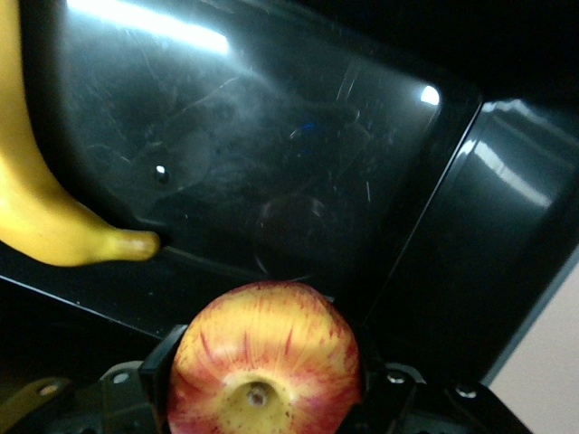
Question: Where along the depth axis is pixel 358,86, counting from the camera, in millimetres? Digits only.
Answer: 183

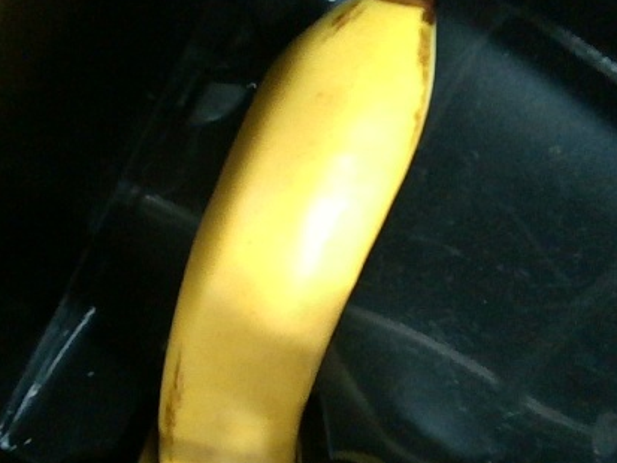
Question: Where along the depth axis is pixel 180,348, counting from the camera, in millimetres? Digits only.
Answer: 122

